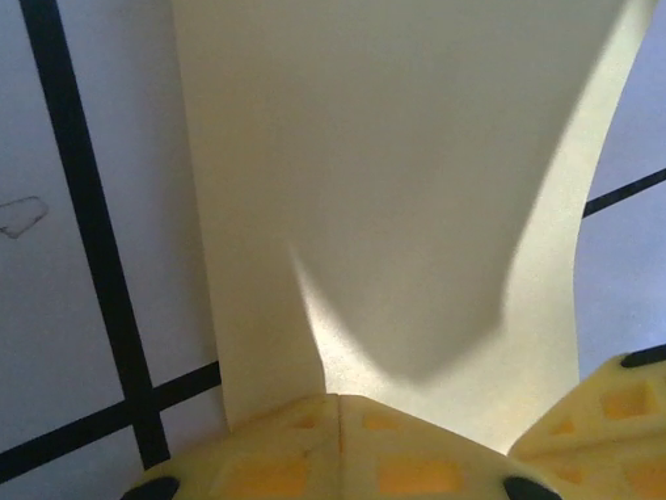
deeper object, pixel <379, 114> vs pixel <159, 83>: pixel <379, 114>
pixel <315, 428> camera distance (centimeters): 7.8
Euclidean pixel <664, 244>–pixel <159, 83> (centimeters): 17.0
